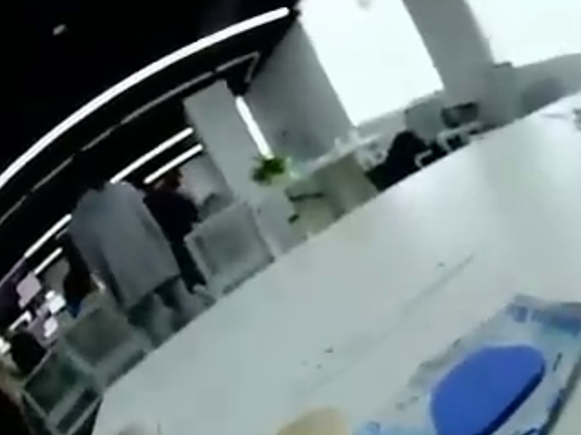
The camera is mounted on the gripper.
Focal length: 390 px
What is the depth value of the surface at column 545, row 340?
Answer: Roughly 0.26 meters
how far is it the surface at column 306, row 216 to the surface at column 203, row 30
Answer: Roughly 2.47 meters
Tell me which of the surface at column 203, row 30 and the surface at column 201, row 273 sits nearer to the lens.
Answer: The surface at column 201, row 273
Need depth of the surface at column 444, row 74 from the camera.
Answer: Roughly 2.93 meters
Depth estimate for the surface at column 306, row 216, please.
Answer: Roughly 4.23 meters
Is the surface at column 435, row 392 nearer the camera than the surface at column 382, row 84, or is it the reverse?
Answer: The surface at column 435, row 392
